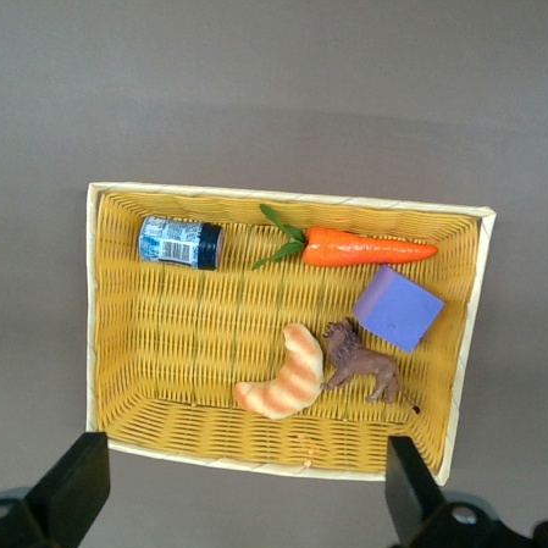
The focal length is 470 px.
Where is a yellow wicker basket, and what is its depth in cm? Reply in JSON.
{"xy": [136, 382], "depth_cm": 54.6}
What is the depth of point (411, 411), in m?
0.531
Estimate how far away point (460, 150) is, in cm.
49.4
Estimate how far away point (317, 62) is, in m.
0.484
